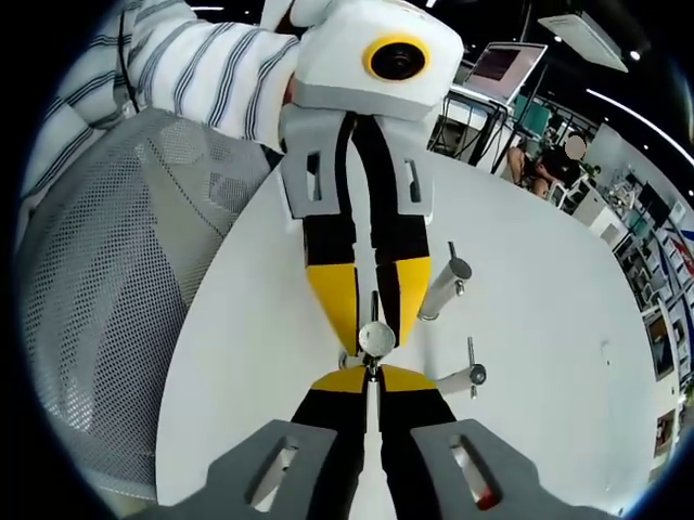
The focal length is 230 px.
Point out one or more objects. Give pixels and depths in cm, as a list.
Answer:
- cotter pin (371,369): 10.7 cm

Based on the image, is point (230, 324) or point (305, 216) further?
point (230, 324)

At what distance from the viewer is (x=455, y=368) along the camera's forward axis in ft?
0.558

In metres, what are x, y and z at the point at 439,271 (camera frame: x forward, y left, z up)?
(0.235, -0.083, -0.007)

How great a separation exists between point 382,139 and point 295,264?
0.137 metres

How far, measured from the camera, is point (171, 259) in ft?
0.579

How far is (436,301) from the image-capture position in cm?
17.3

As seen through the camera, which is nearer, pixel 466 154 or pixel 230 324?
pixel 230 324

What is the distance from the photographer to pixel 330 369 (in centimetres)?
15.4

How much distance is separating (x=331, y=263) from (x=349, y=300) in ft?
0.060

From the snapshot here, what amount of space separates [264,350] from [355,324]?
0.093 m

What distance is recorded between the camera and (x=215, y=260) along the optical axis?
191 millimetres

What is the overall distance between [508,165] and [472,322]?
213.5 cm

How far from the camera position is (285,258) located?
209 millimetres

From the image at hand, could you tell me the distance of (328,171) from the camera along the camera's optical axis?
100mm

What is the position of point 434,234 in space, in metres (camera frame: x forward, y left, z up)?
(0.271, -0.089, 0.038)

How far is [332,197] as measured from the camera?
0.099 m

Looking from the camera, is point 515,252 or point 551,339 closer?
point 551,339
